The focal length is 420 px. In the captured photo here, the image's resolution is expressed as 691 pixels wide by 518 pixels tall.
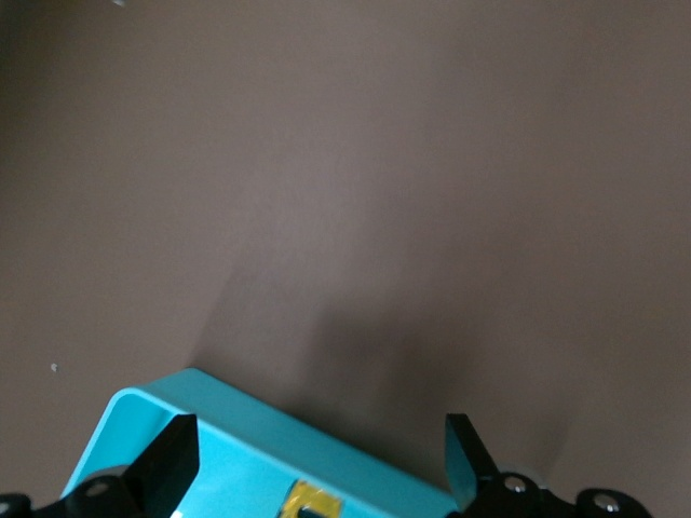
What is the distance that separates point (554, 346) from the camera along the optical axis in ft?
1.206

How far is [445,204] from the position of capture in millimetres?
368

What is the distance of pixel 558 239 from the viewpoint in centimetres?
36.9

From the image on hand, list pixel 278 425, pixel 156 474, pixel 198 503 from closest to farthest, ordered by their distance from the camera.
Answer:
pixel 156 474, pixel 278 425, pixel 198 503

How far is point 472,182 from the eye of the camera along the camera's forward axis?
1.210 feet

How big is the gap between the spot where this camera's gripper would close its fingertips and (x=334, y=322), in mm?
202

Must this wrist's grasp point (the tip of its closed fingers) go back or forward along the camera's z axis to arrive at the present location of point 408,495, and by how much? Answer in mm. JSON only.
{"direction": "forward", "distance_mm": 153}

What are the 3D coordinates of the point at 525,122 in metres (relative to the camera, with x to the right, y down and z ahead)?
(0.157, -0.126, 0.370)

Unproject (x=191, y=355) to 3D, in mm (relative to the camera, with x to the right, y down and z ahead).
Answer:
(-137, 80, 365)

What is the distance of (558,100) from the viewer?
0.371 m

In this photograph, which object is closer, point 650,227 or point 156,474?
point 156,474

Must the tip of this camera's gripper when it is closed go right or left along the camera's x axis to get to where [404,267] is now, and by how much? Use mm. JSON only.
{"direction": "right", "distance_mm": 59}

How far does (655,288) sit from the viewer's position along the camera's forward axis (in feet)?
1.210

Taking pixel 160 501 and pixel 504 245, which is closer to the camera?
pixel 160 501

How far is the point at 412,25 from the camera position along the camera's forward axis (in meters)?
0.370

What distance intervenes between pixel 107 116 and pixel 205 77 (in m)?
0.093

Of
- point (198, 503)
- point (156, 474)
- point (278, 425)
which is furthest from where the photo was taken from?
point (198, 503)

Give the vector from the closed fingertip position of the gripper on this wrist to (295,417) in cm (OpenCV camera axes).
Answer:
(-3.6, 7.2, 20.0)

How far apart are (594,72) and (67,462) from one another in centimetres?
58.0

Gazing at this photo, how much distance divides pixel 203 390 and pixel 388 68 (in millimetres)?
311

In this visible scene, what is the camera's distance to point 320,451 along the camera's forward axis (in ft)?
1.044

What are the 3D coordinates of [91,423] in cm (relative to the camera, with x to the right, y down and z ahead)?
(-22.6, 14.0, 36.4)

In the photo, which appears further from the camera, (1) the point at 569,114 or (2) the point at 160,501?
(1) the point at 569,114

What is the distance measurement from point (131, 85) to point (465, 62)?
298 millimetres

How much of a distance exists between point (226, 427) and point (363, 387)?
0.432 feet

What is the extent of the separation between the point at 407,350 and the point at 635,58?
1.085ft

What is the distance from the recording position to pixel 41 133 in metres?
0.366
